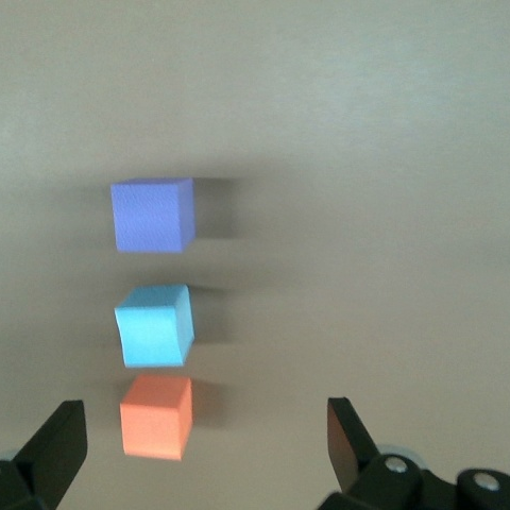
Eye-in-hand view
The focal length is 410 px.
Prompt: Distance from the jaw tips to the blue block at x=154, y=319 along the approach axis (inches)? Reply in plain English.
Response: Moving straight along its axis, the tool tip reaches the level of the blue block at x=154, y=319 after 8.8 inches.

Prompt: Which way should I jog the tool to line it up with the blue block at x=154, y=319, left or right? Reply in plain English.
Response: Aligning the TCP with the blue block at x=154, y=319 requires a shift to the left.

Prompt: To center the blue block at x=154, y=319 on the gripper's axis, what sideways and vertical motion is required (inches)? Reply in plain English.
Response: The sideways and vertical offset from the gripper's axis to the blue block at x=154, y=319 is 2.5 inches to the left and 1.0 inches down.

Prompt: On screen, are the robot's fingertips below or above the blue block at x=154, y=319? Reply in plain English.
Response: In the frame, the robot's fingertips are below the blue block at x=154, y=319.

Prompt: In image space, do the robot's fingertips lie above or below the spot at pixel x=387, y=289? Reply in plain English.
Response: The robot's fingertips appear below the spot at pixel x=387, y=289 in the picture.

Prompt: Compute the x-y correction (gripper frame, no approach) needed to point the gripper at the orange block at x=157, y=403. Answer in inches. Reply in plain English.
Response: To line the gripper up with the orange block at x=157, y=403 in its own frame, it should move 2.6 inches to the left and 4.9 inches down.

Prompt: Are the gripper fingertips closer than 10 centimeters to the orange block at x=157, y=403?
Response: Nope.

